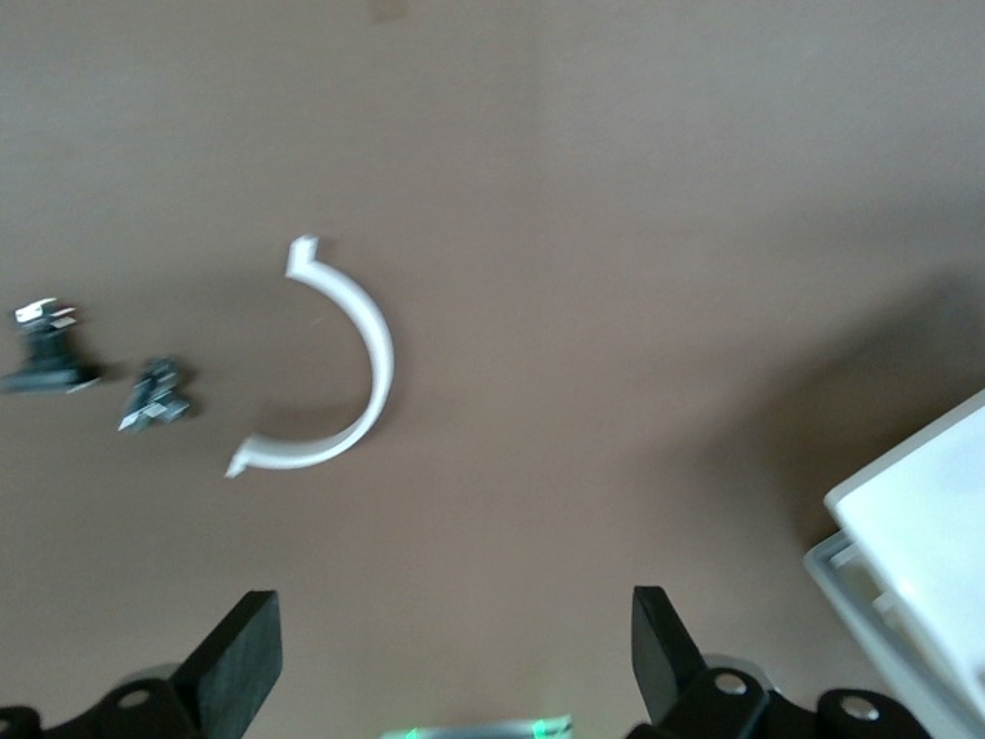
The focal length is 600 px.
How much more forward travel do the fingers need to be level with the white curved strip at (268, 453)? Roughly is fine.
0.31 metres ahead.
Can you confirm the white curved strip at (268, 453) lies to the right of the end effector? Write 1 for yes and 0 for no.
0
